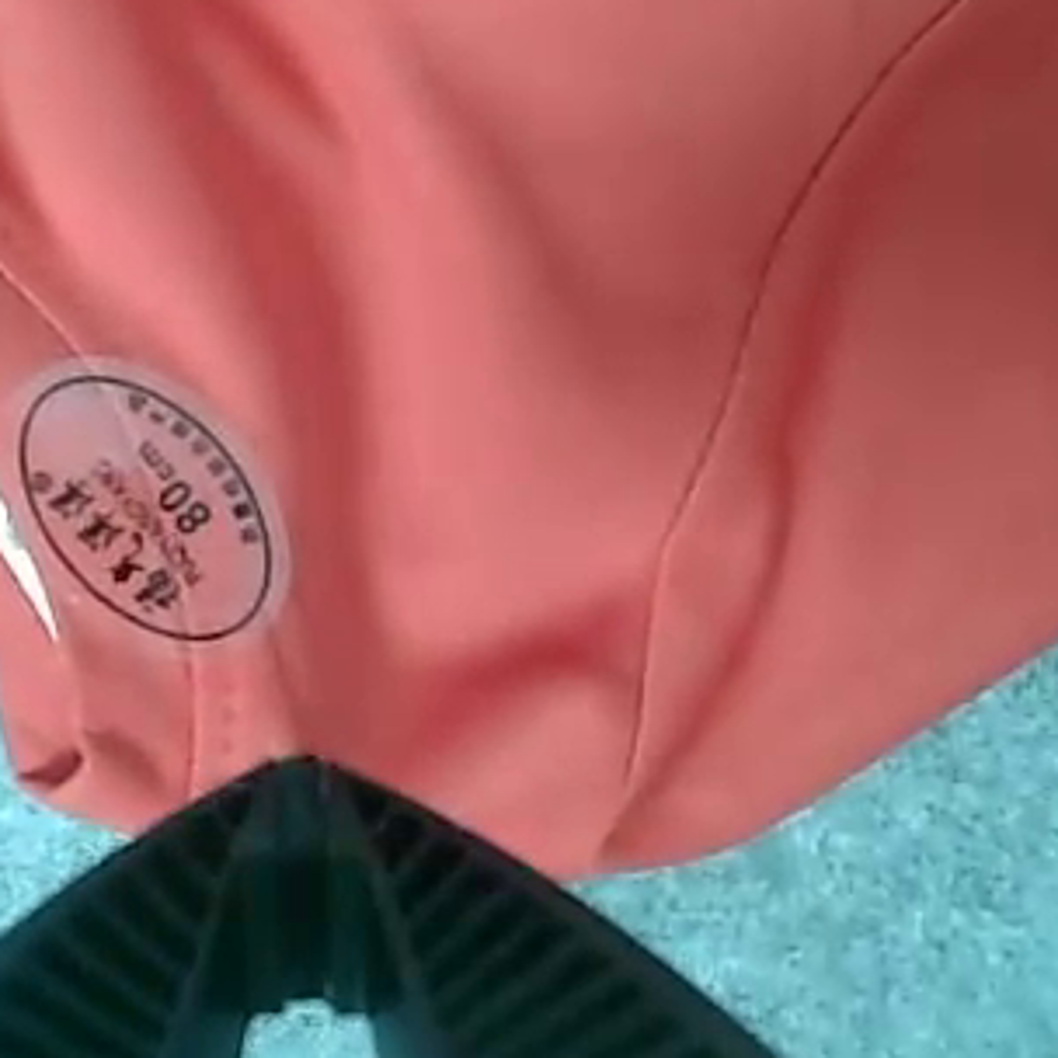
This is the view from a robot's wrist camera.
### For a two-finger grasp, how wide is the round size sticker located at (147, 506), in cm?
That'd be about 2.2 centimeters.

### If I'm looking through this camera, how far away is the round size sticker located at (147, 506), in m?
I'd say 0.173 meters.

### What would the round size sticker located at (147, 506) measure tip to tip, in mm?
It's 34 millimeters long.

